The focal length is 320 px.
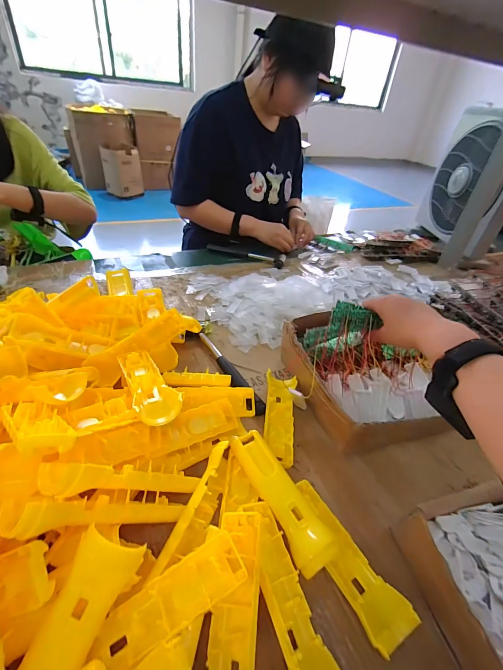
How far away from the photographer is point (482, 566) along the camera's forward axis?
33.2 centimetres

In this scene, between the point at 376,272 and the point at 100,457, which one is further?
the point at 376,272

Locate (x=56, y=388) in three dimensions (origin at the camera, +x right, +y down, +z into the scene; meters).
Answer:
(-0.222, 0.061, 0.360)

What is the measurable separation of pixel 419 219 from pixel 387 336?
104.2 centimetres

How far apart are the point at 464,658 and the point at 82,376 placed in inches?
17.94

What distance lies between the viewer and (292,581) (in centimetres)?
30.8

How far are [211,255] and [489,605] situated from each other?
2.829 feet

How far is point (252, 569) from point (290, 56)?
3.262 feet

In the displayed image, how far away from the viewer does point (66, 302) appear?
1.703ft

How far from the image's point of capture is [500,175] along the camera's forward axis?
844 mm

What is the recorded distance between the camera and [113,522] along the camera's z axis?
284mm

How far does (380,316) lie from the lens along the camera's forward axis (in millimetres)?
418

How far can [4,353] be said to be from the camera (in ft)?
1.19

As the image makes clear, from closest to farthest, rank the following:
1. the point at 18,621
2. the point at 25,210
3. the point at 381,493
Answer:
the point at 18,621 < the point at 381,493 < the point at 25,210

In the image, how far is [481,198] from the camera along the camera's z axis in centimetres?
88.0

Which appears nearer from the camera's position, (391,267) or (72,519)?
(72,519)

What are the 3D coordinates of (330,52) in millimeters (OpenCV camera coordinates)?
(200, -713, 801)

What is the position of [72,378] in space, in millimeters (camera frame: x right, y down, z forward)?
(-204, 49, 361)

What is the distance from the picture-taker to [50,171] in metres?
0.89

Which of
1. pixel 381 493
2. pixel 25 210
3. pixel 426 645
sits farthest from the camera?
pixel 25 210

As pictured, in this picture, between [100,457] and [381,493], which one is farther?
[381,493]

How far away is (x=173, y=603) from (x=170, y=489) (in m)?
0.10
